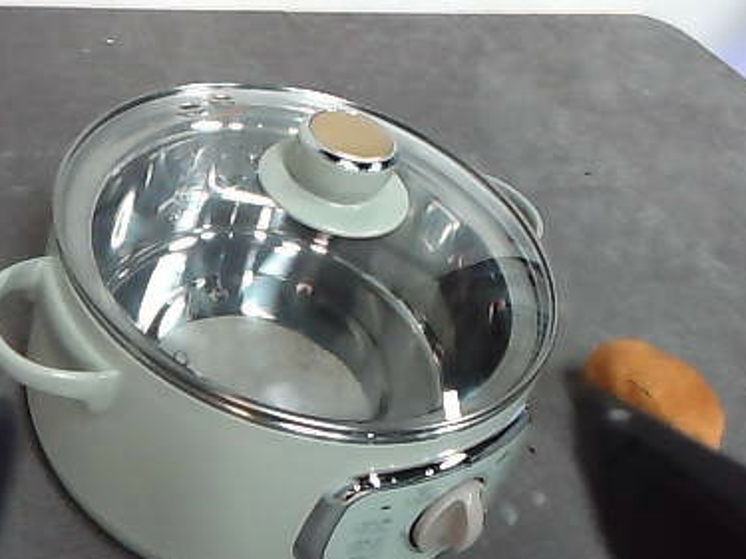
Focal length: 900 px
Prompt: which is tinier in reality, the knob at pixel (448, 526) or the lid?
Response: the knob

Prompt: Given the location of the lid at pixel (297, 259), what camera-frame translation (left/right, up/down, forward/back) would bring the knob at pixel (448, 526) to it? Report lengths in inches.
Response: left 2.5 in / up 4.2 in / forward 6.0 in

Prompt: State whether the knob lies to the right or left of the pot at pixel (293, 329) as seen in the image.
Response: right

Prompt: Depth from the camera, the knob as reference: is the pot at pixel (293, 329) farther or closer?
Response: farther

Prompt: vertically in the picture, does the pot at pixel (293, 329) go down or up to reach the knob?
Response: down

